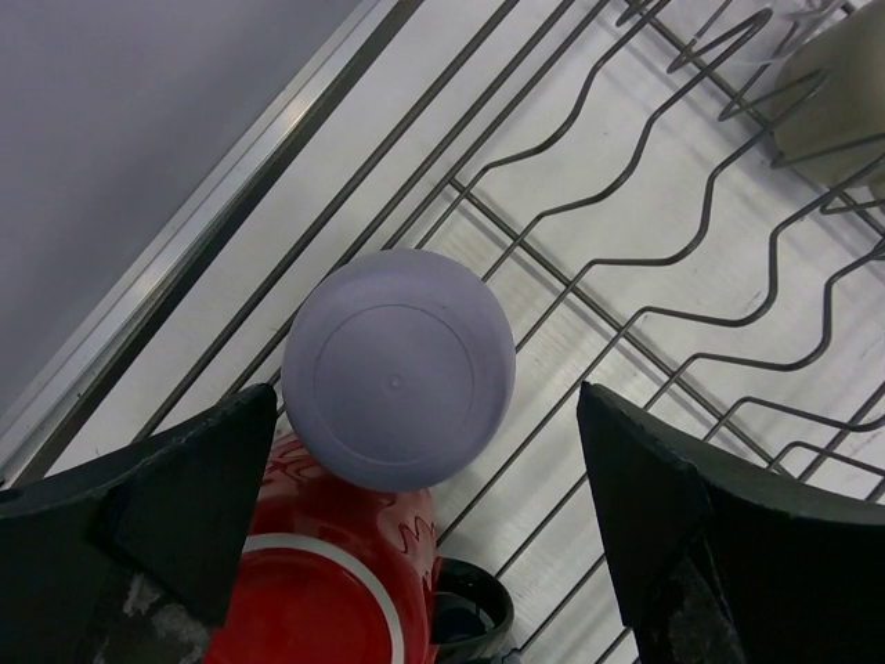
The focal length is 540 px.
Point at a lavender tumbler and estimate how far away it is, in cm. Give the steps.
Location: (401, 356)
Edges: (398, 249), (398, 490)
Span in the image = 490 - 249 = 241 px
Physical span ≈ 5.8 cm
Distance from the camera = focal length × physical span / span in the image = 540 × 5.8 / 241 = 13.0 cm
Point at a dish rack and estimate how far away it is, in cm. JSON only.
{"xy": [563, 145], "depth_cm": 25.3}
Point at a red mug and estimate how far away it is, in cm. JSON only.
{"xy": [342, 573], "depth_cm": 14.0}
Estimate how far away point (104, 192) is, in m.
0.221
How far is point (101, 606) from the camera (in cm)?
7.5
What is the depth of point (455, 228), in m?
0.254
